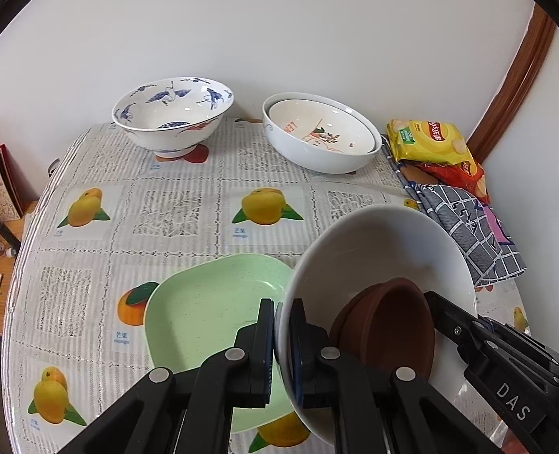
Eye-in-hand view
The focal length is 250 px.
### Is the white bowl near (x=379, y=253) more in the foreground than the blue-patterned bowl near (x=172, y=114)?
yes

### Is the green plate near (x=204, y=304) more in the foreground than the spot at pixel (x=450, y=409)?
no

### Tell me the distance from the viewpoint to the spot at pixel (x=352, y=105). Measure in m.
0.457 metres

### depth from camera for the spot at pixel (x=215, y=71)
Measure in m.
0.362 metres

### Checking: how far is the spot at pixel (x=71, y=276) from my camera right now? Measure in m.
0.198 metres

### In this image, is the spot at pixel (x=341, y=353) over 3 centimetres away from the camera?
yes

